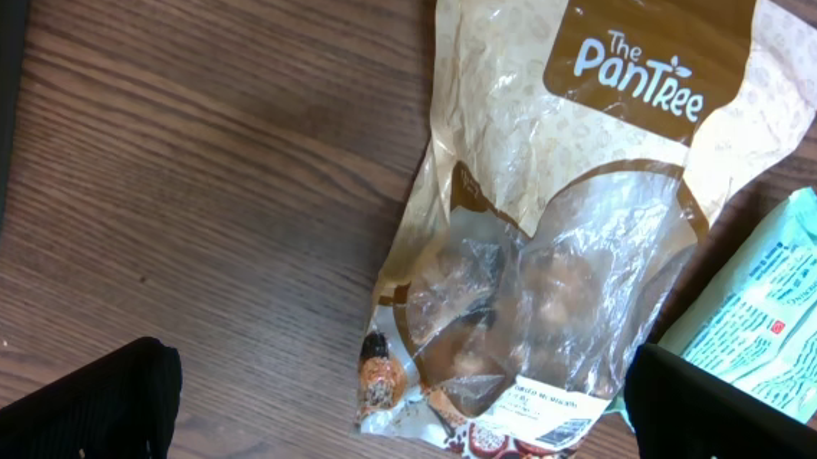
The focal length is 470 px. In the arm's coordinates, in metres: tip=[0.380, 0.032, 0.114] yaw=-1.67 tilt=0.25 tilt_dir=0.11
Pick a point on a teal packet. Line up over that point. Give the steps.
Teal packet: at (761, 331)
Going straight down, the gripper lands at: (405, 222)
Error right in the picture ≈ 0.144 m
Error up in the picture ≈ -0.036 m
Picture right, in the arm's axes = (cos(yaw), sin(yaw)) = (cos(-1.67), sin(-1.67)) = (-0.099, -0.995)
Picture up, in the arm's axes = (-sin(yaw), cos(yaw)) = (0.995, -0.099)
Move = error right · picture right + error up · picture up = 0.144 · (-0.099, -0.995) + (-0.036) · (0.995, -0.099) = (-0.050, -0.140) m
Target = tip + move = (0.380, 0.032) + (-0.050, -0.140) = (0.330, -0.108) m
Distance to move = √((-0.050)² + (-0.140)²) = 0.149 m
Lined up to begin with (within 0.02 m)? 0.149 ≥ 0.02, so no
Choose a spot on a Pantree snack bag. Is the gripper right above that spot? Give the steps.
Pantree snack bag: at (630, 76)
Going straight down, the gripper lands at: (405, 222)
Error right in the picture ≈ 0.075 m
Error up in the picture ≈ 0.062 m
Picture right, in the arm's axes = (cos(yaw), sin(yaw)) = (cos(-1.67), sin(-1.67)) = (-0.099, -0.995)
Picture up, in the arm's axes = (-sin(yaw), cos(yaw)) = (0.995, -0.099)
Move = error right · picture right + error up · picture up = 0.075 · (-0.099, -0.995) + 0.062 · (0.995, -0.099) = (0.054, -0.081) m
Target = tip + move = (0.380, 0.032) + (0.054, -0.081) = (0.434, -0.049) m
Distance to move = √(0.054² + (-0.081)²) = 0.097 m
Lined up (within 0.02 m)? 0.097 ≥ 0.02, so no
